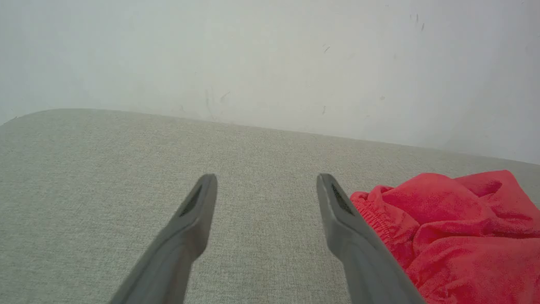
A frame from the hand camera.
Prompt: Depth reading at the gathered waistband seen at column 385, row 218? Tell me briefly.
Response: Close to 22.3cm.

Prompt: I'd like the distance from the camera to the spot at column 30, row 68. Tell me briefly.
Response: Close to 54.0cm.

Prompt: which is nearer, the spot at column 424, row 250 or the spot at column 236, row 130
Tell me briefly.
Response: The spot at column 424, row 250 sits closer.

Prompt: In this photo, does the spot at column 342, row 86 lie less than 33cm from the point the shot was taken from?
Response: Nope

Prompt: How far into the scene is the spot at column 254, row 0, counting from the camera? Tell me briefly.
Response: Approximately 48.0cm.

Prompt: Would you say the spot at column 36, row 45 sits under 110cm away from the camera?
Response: Yep

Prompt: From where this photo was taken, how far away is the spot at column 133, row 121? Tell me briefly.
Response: Close to 40.2cm.

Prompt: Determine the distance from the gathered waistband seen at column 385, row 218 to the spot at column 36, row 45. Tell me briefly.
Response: approx 71.4cm

